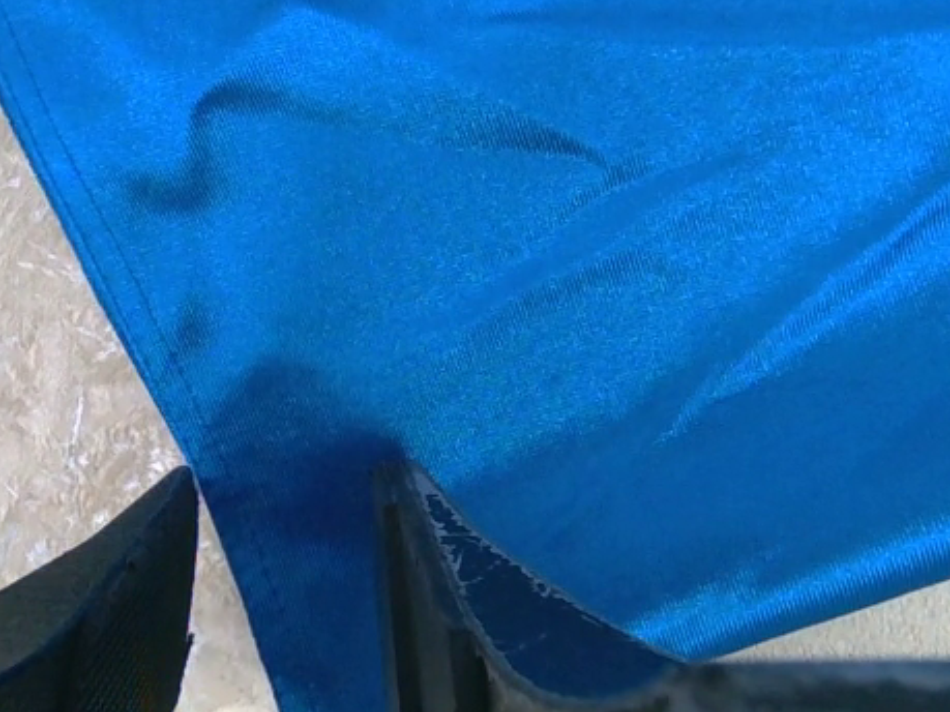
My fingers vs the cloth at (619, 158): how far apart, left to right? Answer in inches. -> 2.0 inches right
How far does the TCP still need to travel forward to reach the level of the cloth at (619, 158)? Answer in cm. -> ~3.0 centimetres
